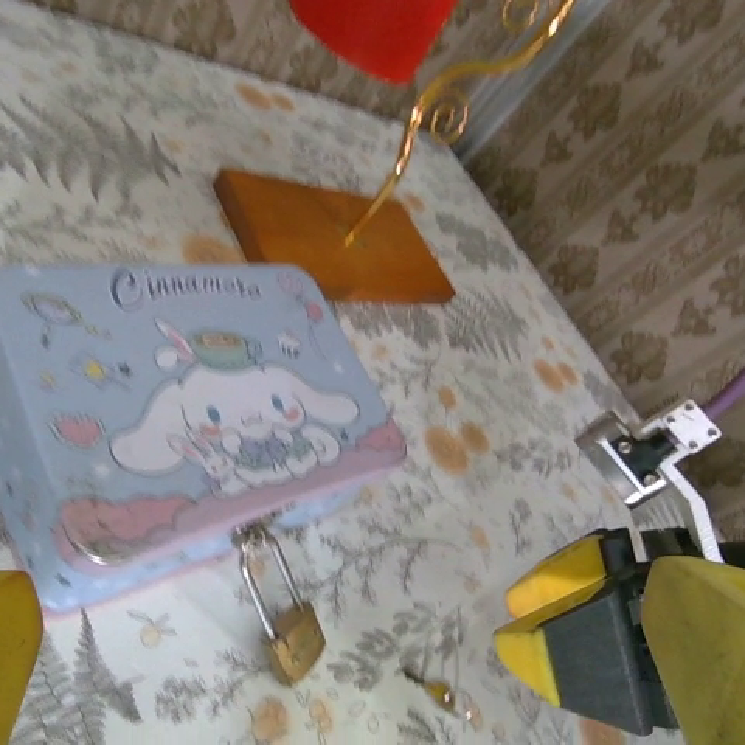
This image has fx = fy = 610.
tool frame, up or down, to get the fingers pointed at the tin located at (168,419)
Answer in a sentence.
You'd move down.
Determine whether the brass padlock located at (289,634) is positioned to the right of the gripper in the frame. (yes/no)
no
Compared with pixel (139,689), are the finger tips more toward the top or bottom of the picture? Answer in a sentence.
The finger tips are closer to the top edge than pixel (139,689).
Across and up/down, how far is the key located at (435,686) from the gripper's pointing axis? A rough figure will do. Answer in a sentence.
It's 2 in to the right and 9 in down in the gripper's frame.
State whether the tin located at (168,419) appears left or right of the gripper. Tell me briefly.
left
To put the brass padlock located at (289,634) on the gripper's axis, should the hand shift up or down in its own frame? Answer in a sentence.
It's down in the gripper's frame.
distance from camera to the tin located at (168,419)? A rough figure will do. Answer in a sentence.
It's roughly 9 in from the lens.
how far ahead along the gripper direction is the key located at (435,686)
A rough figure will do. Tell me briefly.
Around 6 in forward.
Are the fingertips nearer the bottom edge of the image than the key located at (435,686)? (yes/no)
No.
